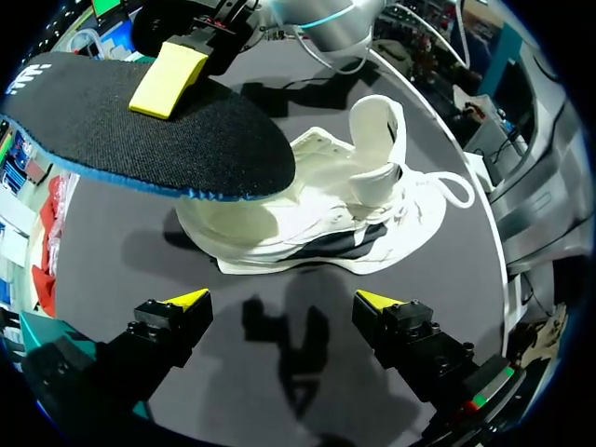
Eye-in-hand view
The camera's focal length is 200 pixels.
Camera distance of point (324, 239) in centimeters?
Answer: roughly 14.4 cm
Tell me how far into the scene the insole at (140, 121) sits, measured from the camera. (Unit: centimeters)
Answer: roughly 5.5 cm
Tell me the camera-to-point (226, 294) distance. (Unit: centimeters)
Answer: roughly 20.6 cm
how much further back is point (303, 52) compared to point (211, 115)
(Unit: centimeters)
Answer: roughly 39.7 cm
